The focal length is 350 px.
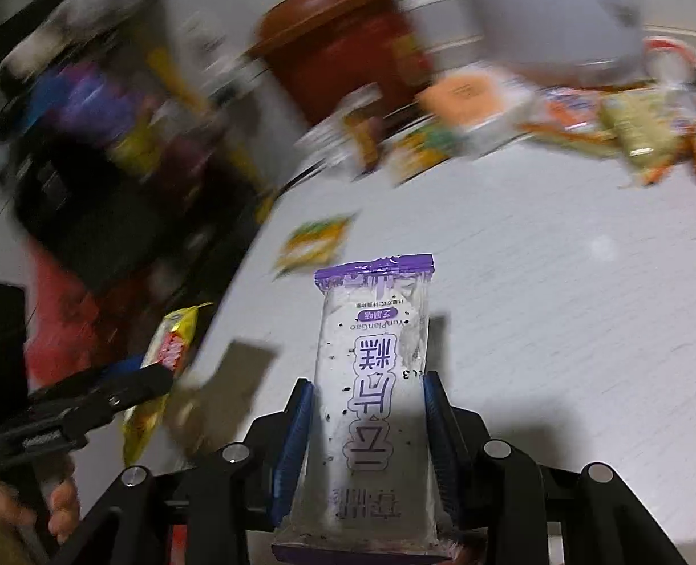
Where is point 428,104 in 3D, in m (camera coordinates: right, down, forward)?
(0.084, -0.193, 0.335)

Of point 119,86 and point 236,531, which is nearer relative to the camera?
point 236,531

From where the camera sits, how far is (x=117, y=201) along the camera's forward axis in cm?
45.9

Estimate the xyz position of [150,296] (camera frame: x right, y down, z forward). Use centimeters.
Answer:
(-52.8, 3.0, 83.2)

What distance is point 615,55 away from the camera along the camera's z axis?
0.20m

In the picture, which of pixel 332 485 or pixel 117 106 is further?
pixel 117 106

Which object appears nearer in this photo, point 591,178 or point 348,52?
point 591,178

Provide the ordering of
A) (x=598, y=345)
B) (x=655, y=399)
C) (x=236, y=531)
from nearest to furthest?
(x=236, y=531) < (x=655, y=399) < (x=598, y=345)

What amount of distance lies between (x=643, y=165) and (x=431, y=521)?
286 mm

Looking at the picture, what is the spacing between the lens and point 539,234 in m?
0.22

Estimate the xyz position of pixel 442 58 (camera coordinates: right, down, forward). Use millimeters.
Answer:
(143, -356, 456)

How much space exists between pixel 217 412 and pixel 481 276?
24.8 cm

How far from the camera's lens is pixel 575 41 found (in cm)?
20.7

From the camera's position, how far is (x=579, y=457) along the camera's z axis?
13.4cm

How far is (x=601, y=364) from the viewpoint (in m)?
0.15

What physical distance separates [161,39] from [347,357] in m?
0.80

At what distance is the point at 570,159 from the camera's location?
0.812 feet

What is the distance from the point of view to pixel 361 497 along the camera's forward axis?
0.311ft

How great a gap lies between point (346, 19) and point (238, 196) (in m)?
0.61

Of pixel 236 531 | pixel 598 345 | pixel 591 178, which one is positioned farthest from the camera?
pixel 591 178

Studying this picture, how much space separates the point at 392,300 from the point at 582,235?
0.16m

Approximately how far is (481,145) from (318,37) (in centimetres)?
20.4

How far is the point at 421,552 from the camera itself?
8.0 cm
